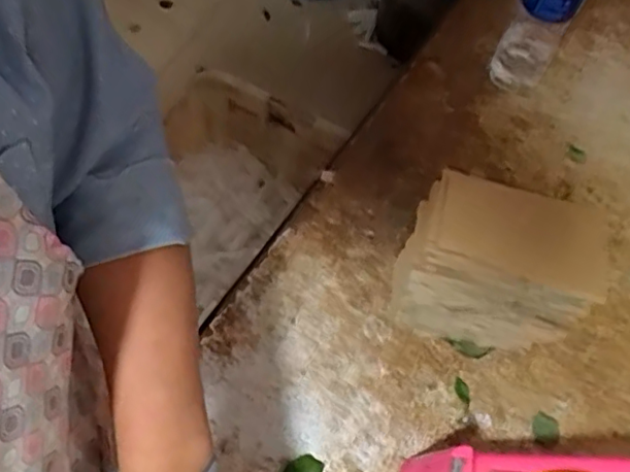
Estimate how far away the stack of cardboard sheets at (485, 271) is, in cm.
58.8
